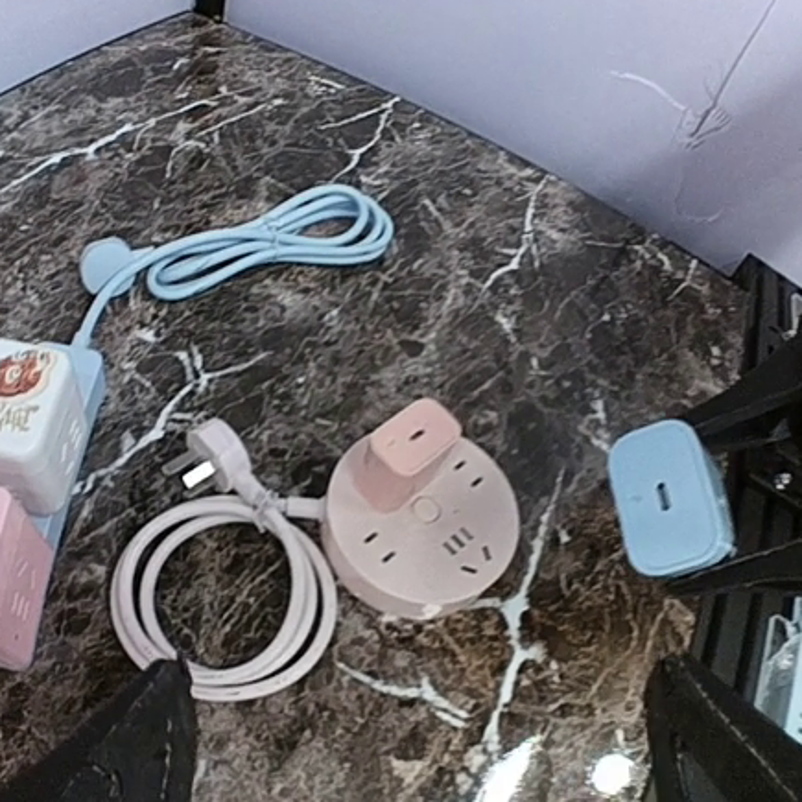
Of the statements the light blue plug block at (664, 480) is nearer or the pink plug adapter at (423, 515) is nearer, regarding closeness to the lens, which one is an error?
the pink plug adapter is nearer
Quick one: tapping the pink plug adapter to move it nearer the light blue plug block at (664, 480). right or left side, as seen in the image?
left
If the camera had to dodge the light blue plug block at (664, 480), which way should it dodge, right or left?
left
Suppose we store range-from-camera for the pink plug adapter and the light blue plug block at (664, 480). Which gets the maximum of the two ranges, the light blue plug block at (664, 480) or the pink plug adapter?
the pink plug adapter
